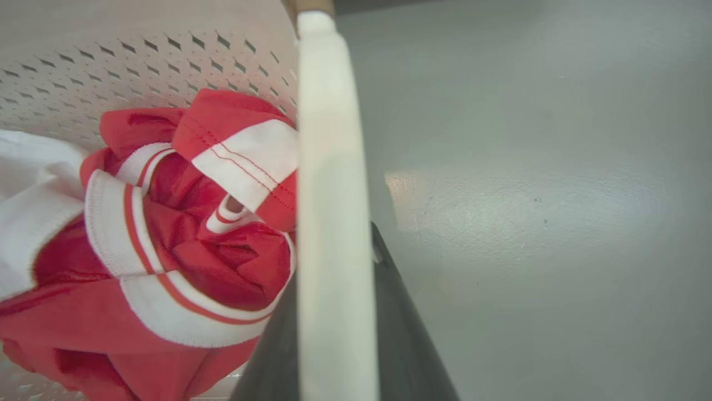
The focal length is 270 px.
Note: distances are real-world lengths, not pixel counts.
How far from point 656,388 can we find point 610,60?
20.6 cm

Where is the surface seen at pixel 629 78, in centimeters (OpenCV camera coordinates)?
(17.2, -9.1, 16.3)

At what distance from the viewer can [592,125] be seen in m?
0.167

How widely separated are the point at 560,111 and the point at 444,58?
83 millimetres

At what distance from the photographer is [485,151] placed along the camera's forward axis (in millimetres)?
178

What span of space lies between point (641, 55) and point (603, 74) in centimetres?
2.7

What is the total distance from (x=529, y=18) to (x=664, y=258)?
0.174 metres

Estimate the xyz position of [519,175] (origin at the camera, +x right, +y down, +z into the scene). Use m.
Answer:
(0.104, -0.030, 0.173)

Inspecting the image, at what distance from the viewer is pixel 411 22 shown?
191 millimetres

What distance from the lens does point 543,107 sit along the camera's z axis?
0.173 m

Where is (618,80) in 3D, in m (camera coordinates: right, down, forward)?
(0.165, -0.090, 0.164)

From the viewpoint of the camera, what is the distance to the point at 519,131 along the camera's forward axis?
0.574 feet

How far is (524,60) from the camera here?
0.175 metres

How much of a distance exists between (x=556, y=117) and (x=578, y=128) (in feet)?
0.049

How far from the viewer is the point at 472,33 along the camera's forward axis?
0.600 feet

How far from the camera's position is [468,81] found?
7.18 inches

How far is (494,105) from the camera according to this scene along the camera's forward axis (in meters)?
0.178

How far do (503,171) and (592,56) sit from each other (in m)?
0.092
